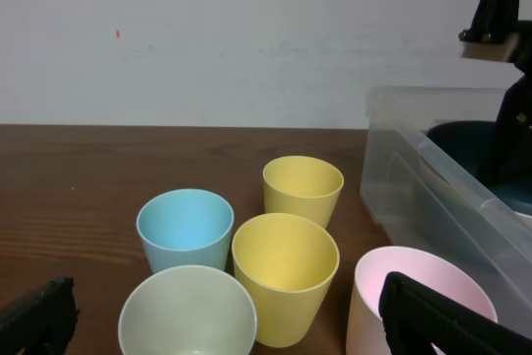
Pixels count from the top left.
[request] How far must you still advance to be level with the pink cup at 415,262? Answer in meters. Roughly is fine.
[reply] Roughly 0.10 m ahead of the tips.
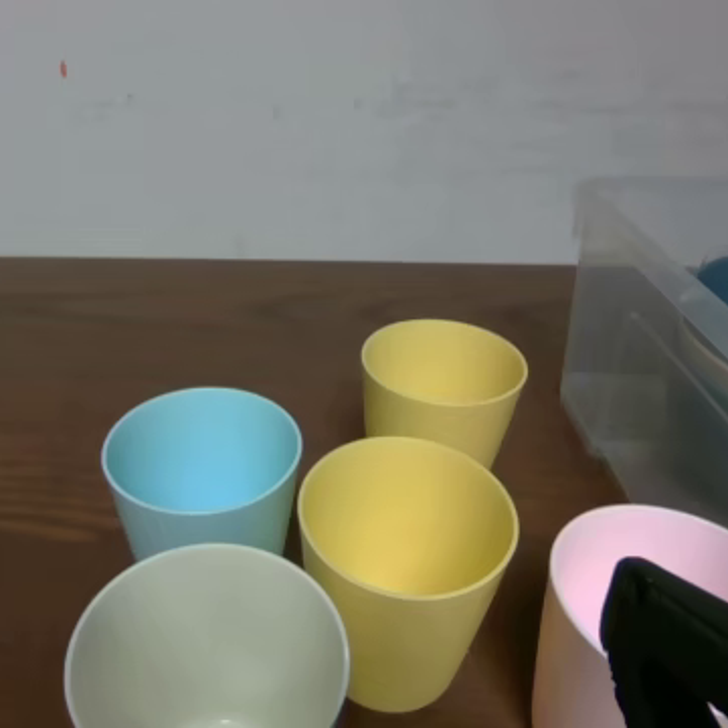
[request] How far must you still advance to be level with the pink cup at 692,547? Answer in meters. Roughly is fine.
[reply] Roughly 0.10 m ahead of the tips.
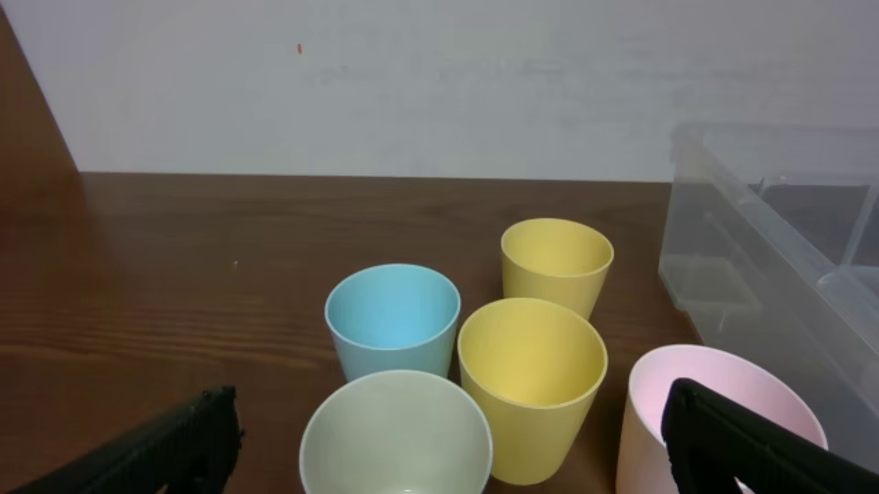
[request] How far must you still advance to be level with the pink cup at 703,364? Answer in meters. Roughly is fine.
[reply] Roughly 0.11 m ahead of the tips.
